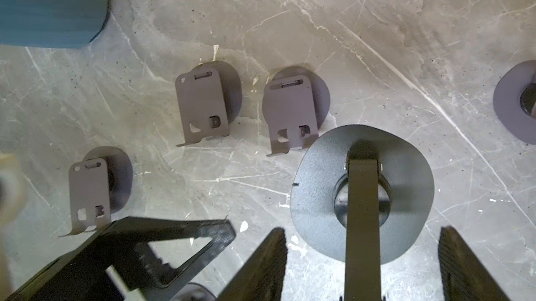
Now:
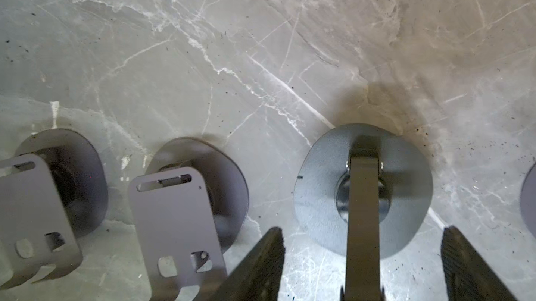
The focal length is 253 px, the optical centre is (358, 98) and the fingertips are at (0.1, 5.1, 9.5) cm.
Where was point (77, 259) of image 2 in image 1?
[226, 132]
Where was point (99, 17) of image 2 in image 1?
out of view
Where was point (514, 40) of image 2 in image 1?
[487, 11]
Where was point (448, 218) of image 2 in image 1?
[450, 113]
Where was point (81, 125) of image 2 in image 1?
[230, 59]
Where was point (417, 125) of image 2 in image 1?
[432, 58]
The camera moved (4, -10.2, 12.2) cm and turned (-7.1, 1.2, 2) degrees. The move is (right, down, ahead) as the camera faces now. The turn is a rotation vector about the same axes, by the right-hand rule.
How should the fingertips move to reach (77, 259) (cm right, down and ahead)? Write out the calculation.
In image 1: (226, 132)
Lens distortion: small
With the camera's turn undone = (226, 132) rotated by (7.1, -1.2, -2) degrees = (221, 105)
Shift in y = 105 − 259 = -154 px
Pixels from centre = 105 − 98 = 7 px
Depth = (focal length × move down − pixels from centre × move ahead) / shift = (253 × (-10.2) − 7 × 12.2) / (-154) = (-2580.6 − 85.4) / (-154) = -2666 / (-154) = 17.3 cm
Right of the camera ≈ -19.3 cm
Down from the camera ≈ 10.3 cm
Offset = (right, down, depth) − fingertips = (-19.3, 10.3, 17.3) − (0.1, 5.1, 9.5) = (-19.4, 5.2, 7.8) cm
Between the fingers? no
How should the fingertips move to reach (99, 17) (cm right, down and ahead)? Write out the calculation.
In image 1: out of view, so can't triangulate
Depth ≈ 18.8 cm
Right of the camera ≈ -19.3 cm
Down from the camera ≈ -5.7 cm
Offset = (right, down, depth) − fingertips = (-19.3, -5.7, 18.8) − (0.1, 5.1, 9.5) = (-19.4, -10.8, 9.3) cm
Between the fingers? no
